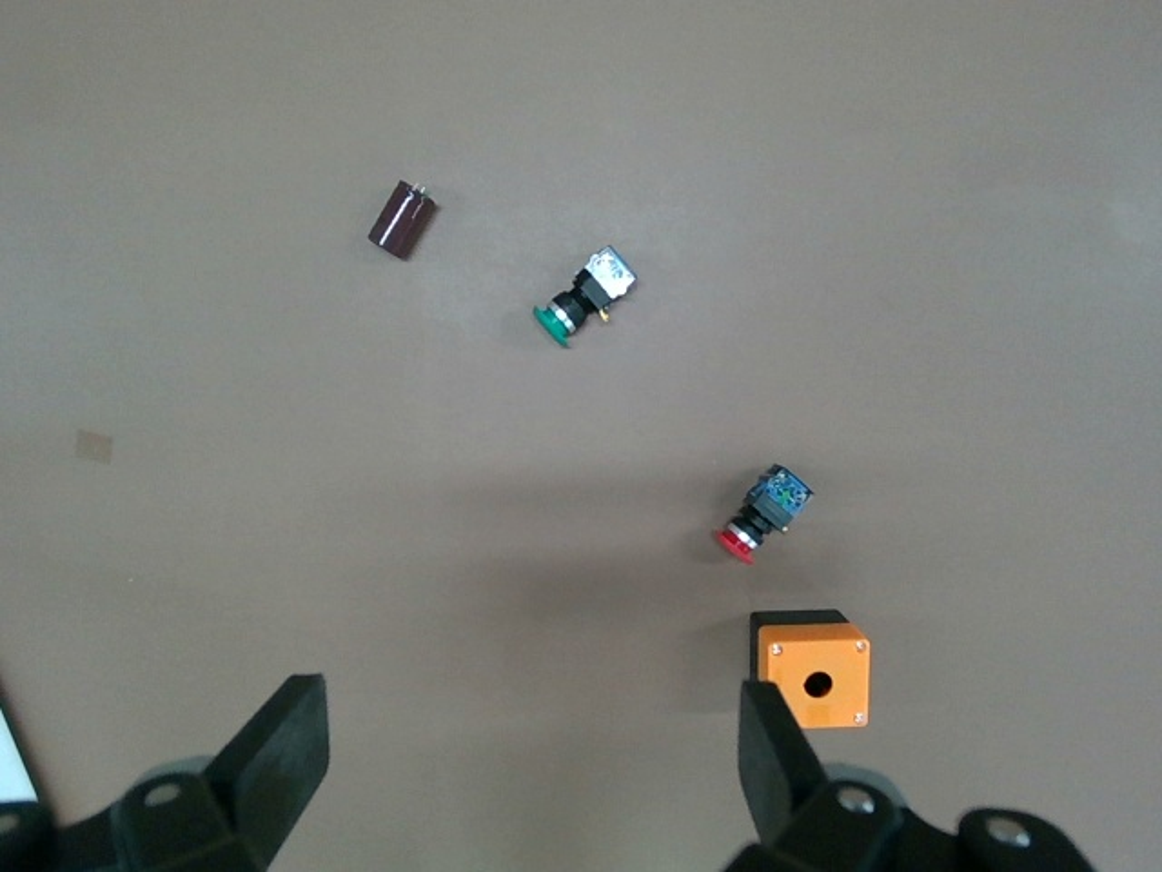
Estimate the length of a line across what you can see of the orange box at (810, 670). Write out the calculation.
Actual size ≈ 9.0 cm
Edges: (810, 611), (810, 727)
Size in pixels = 727 - 611 = 116 px
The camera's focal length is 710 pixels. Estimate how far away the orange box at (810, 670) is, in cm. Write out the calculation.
Depth = focal length * actual size / size in pixels = 710 * 9.0 / 116 = 55.1 cm
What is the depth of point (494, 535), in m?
0.582
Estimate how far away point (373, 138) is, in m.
0.541
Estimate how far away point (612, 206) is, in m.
0.546
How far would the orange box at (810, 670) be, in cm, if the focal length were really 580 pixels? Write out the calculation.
Depth = focal length * actual size / size in pixels = 580 * 9.0 / 116 = 45.0 cm
